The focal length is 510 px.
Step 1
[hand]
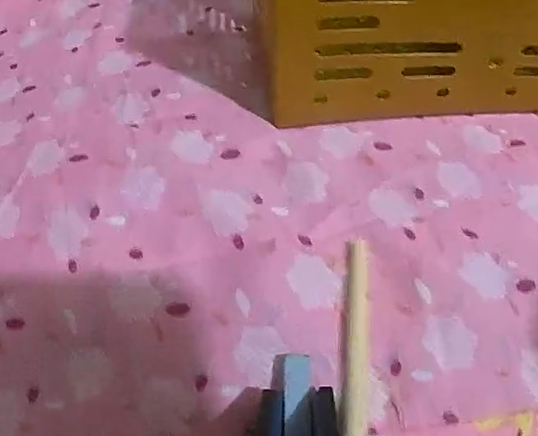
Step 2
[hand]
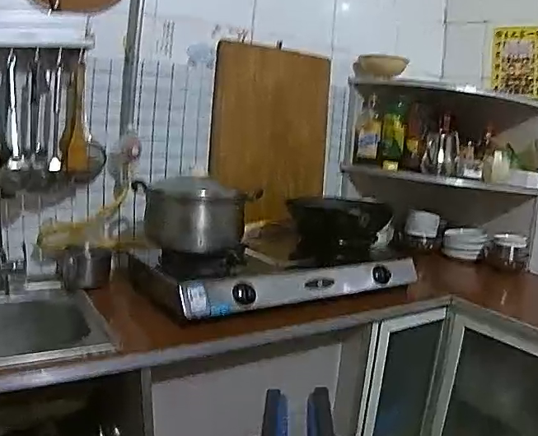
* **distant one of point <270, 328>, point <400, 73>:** point <400, 73>
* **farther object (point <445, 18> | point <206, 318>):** point <445, 18>
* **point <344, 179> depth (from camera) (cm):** 185.5
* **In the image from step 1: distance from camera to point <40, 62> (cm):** 21.0
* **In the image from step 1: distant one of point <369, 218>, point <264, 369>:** point <369, 218>
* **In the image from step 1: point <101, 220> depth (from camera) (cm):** 15.8
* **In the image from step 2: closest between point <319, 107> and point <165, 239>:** point <165, 239>
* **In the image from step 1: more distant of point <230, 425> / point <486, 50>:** point <486, 50>
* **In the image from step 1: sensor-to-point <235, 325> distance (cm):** 13.7
